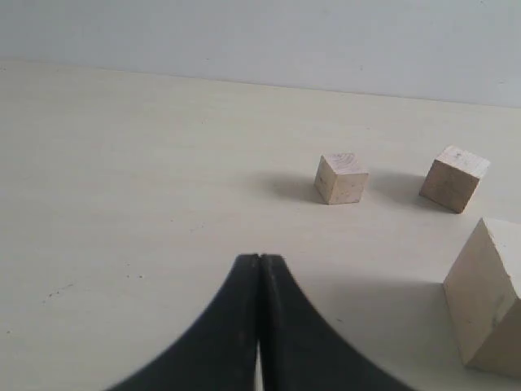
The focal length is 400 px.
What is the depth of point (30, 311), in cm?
28.8
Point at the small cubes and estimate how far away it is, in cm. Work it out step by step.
Position in the image: (341, 179)
Endpoints: (315, 179), (367, 179)
Apparent size = 367 - 315 = 52 px
Physical size: about 5.7 cm
Distance from the camera = focal length * physical size / apparent size = 400 * 5.7 / 52 = 43.8 cm
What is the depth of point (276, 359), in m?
0.07
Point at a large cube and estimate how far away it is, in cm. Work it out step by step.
Position in the image: (488, 297)
Endpoints: (482, 218), (482, 370)
Apparent size = 370 - 218 = 152 px
Physical size: about 10.9 cm
Distance from the camera = focal length * physical size / apparent size = 400 * 10.9 / 152 = 28.7 cm
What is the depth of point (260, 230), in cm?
38.5
